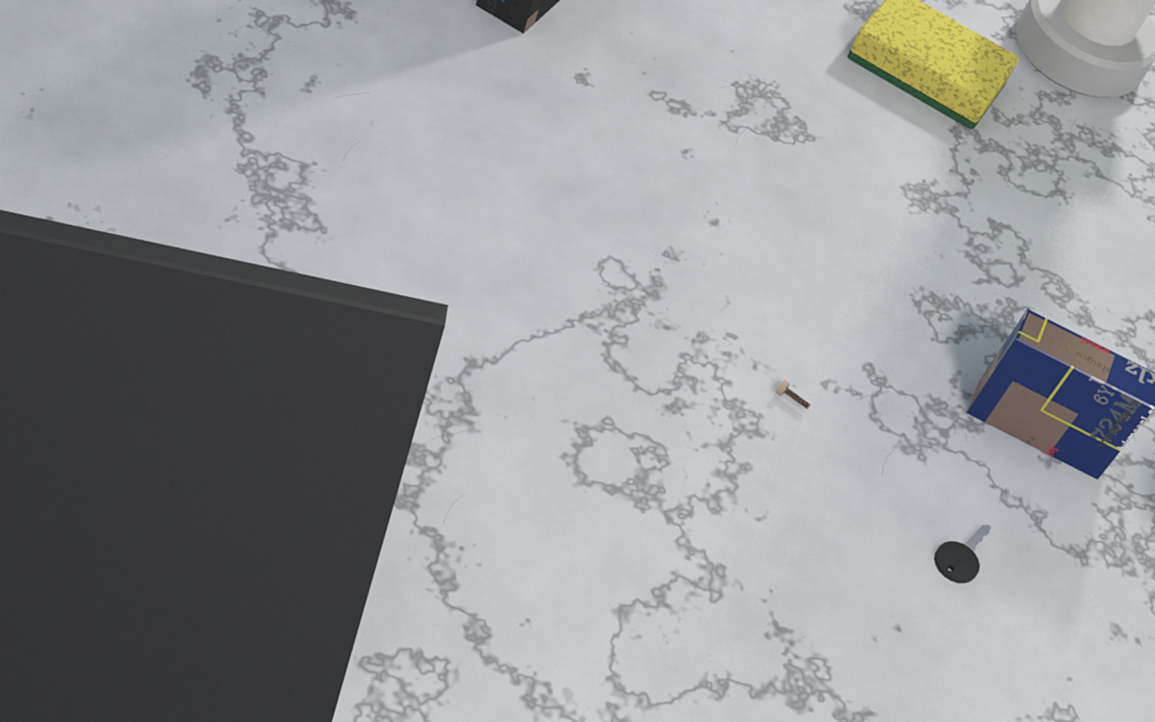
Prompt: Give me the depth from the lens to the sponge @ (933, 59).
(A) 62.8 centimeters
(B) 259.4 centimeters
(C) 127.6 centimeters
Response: (C) 127.6 centimeters

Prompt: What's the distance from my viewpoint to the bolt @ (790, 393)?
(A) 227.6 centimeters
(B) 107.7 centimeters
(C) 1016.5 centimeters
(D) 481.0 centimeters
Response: (B) 107.7 centimeters

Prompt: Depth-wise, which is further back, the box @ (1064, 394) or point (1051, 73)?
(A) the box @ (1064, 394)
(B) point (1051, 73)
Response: (B) point (1051, 73)

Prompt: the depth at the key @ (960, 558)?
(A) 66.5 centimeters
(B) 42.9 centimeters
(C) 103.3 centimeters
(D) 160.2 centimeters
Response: (C) 103.3 centimeters

